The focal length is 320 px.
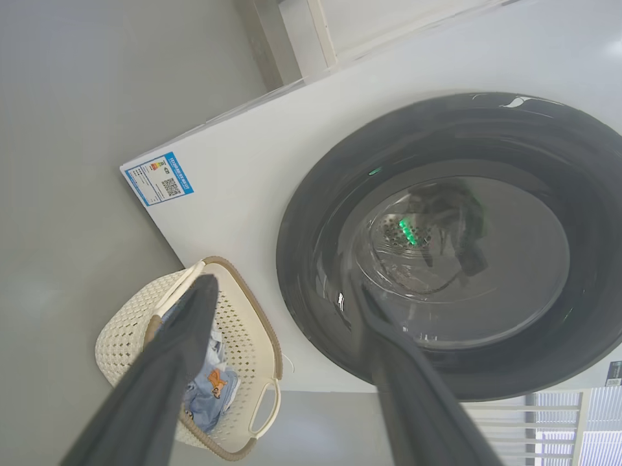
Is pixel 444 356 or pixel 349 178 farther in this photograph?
pixel 444 356

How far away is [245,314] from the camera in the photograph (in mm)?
574

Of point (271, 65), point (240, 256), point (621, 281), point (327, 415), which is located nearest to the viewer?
point (621, 281)

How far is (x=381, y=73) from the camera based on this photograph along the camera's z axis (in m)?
0.33

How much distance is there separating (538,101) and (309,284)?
1.108 feet

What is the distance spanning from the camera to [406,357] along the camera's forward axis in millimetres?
72

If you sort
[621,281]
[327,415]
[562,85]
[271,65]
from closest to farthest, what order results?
[562,85] → [621,281] → [271,65] → [327,415]

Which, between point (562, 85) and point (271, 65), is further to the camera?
point (271, 65)

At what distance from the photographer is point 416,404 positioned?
0.210ft

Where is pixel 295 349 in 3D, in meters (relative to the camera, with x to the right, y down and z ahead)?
(-0.030, 0.228, 0.626)

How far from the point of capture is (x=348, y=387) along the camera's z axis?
0.66 meters

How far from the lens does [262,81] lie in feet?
2.92

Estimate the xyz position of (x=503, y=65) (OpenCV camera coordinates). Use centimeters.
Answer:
(18.5, -16.2, 30.8)

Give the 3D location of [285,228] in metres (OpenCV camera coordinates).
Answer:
(-0.034, -0.006, 0.428)

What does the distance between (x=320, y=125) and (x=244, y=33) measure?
70.2 cm

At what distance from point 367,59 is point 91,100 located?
0.41 m

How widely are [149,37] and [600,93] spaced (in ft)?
2.30

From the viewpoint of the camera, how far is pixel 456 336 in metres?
0.52

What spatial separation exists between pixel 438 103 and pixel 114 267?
1.539 ft

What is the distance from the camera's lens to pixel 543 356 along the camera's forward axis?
1.483 feet

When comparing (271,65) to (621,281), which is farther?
(271,65)

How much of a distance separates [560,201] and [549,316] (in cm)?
17.3

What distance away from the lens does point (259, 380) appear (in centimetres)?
57.1
